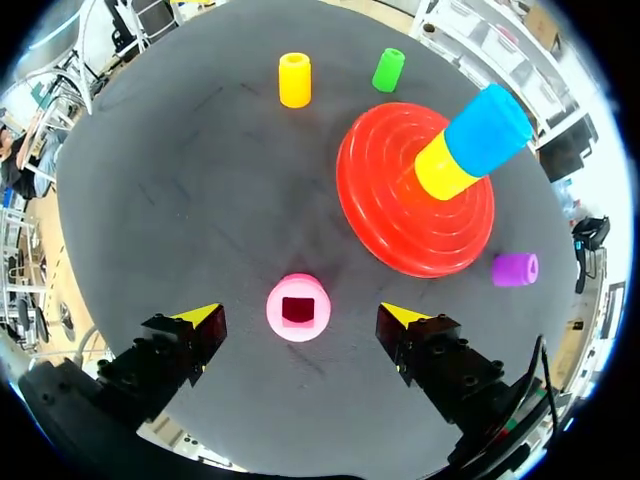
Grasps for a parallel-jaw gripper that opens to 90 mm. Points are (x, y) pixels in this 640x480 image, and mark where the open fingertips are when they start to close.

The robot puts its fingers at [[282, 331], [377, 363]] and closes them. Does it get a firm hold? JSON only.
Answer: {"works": false, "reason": "finger_hits_object"}

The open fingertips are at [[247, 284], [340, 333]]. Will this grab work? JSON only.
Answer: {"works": true}

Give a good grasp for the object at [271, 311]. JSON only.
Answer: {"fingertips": [[257, 297], [340, 307]]}

